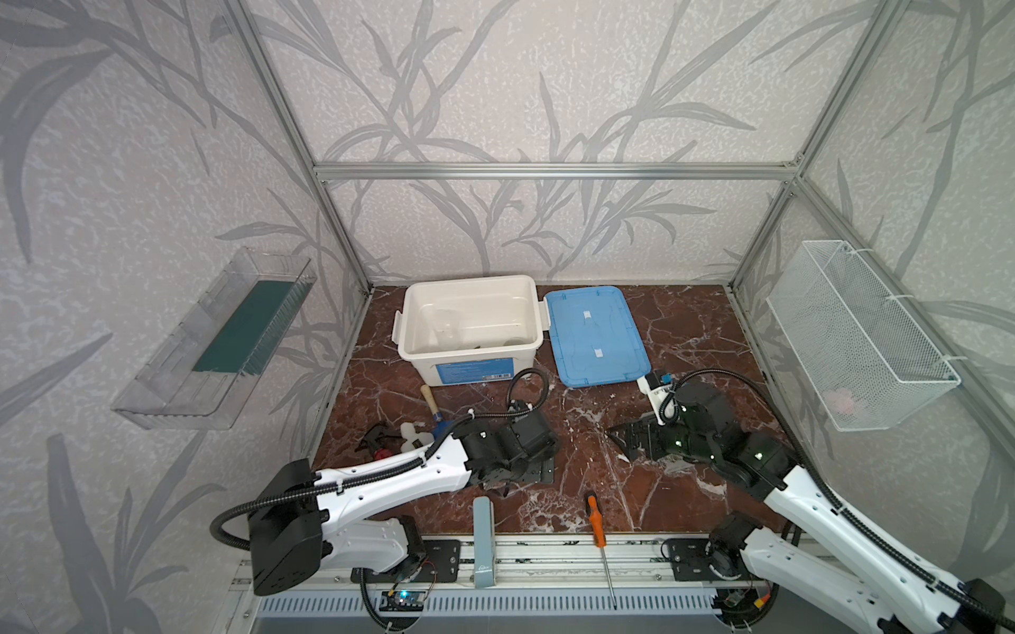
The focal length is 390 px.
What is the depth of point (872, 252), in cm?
77.8
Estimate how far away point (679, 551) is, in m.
0.759
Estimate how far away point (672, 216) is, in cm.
110.4
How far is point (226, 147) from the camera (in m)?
0.725
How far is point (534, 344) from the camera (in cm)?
88.1
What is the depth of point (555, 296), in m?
1.197
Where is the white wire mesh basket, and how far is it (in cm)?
(878, 371), 62.4 cm
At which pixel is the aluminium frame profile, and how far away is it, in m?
(327, 171), 0.957 m
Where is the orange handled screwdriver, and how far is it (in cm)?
(593, 505), 79.3 cm
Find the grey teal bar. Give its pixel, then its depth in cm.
(484, 508), 76.1 cm
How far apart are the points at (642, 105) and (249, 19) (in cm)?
79.5
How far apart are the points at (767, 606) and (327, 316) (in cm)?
118.2
